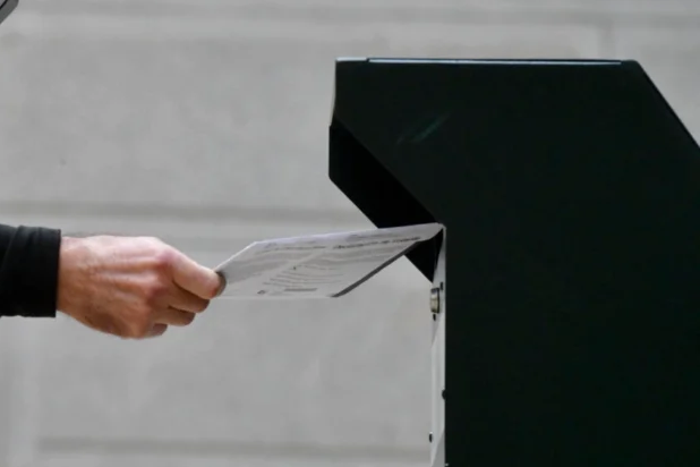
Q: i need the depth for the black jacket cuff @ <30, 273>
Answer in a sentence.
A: Seen from the camera, the black jacket cuff @ <30, 273> lies at a depth of 1313 mm.
